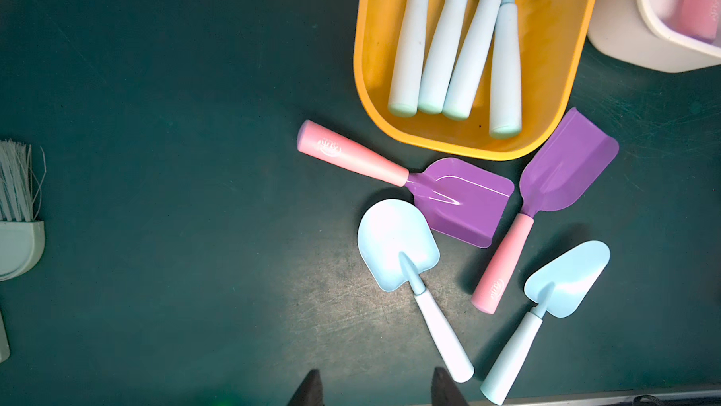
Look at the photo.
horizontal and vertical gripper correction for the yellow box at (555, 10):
Right by 14.4 centimetres, then up by 12.8 centimetres.
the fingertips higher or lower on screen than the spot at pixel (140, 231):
Lower.
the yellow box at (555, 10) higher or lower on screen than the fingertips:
Higher.
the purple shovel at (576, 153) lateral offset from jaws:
Right by 20.2 centimetres.
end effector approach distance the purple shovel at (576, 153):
20.4 centimetres.
